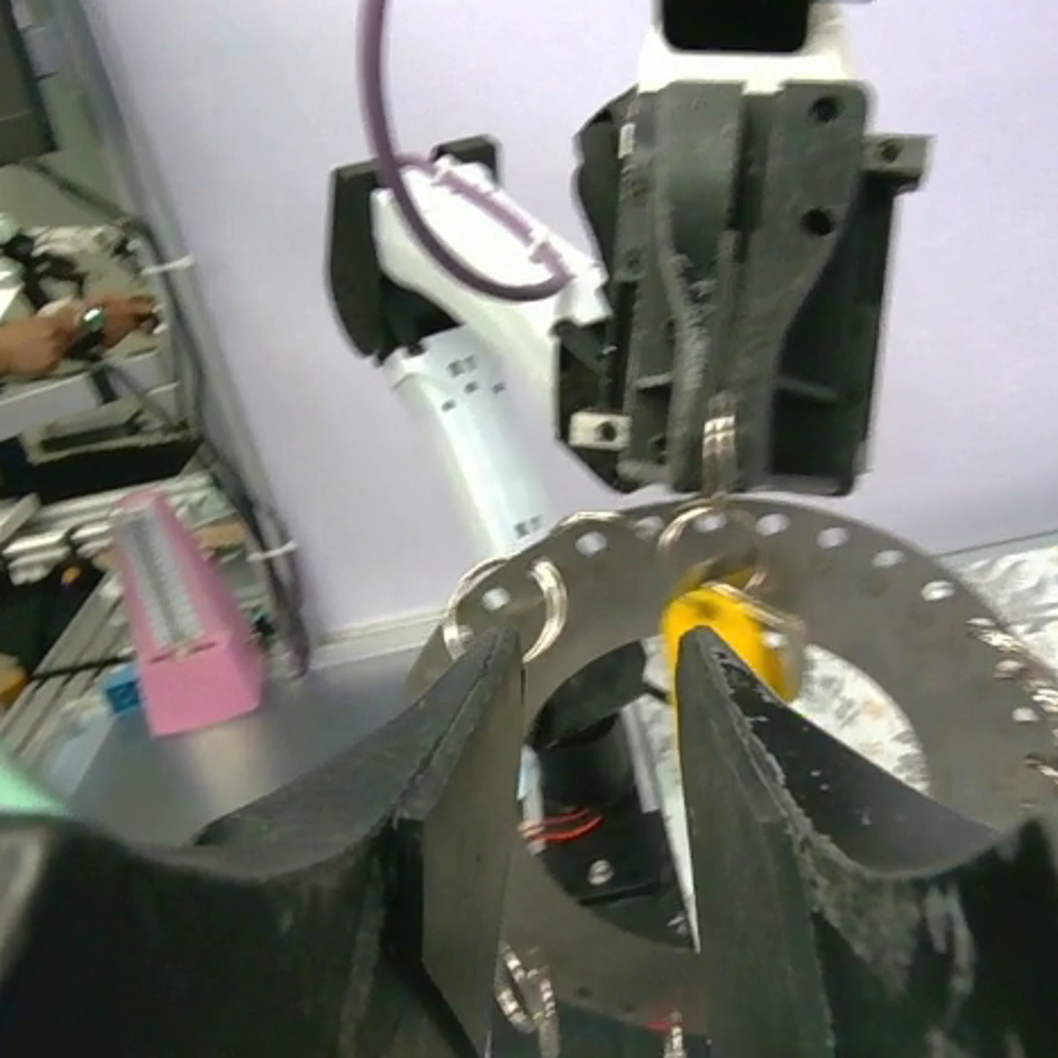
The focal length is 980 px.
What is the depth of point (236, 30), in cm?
73.3
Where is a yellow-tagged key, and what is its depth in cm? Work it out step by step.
Pixel: (764, 637)
Edge pixels: (662, 621), (804, 653)
Span in the image = √((804 - 662)² + (653 - 621)²) = 146 px
Actual span ≈ 2.7 cm
Distance = focal length · actual span / span in the image = 980 · 2.7 / 146 = 18.1 cm
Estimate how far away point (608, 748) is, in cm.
65.1
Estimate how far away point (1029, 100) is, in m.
0.815
